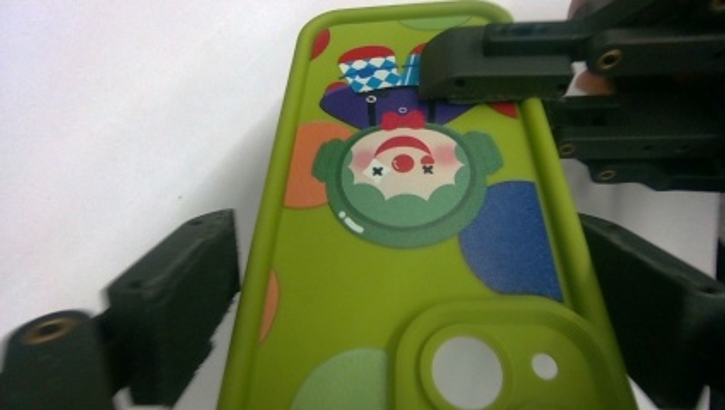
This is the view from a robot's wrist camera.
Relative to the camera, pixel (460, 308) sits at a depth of 7.3 centimeters.
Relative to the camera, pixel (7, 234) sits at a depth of 16.5 centimeters.
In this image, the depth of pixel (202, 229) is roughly 8.2 centimeters.
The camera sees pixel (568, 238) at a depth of 7.9 centimeters.
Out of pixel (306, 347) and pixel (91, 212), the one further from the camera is pixel (91, 212).
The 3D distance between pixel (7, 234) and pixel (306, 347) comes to 17.4 centimeters.
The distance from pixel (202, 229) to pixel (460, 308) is 5.7 centimeters.
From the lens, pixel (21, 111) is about 19.4 centimeters away.
